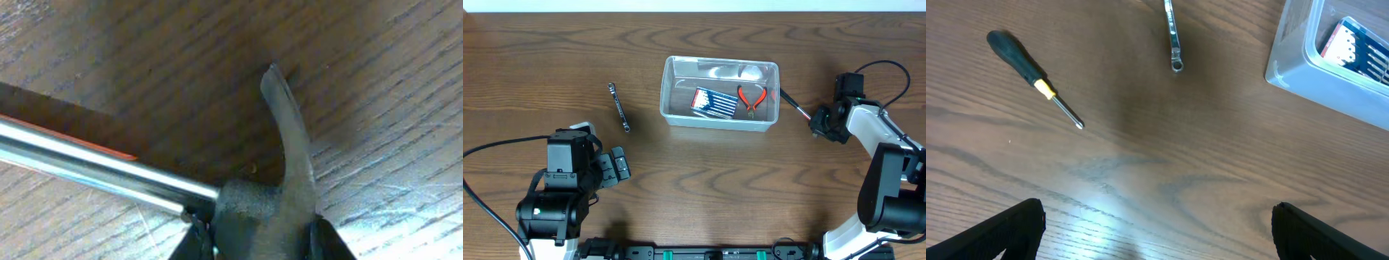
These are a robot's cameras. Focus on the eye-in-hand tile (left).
Prompt: How far must you still advance to be level with the hammer seen at x=295, y=182? Report lengths in m.
Response: 0.006 m

Prompt: In the wrist camera, up or down from the end effector centerline, how far is the hammer seen at x=295, y=182? Report lengths in m.
Response: 0.016 m up

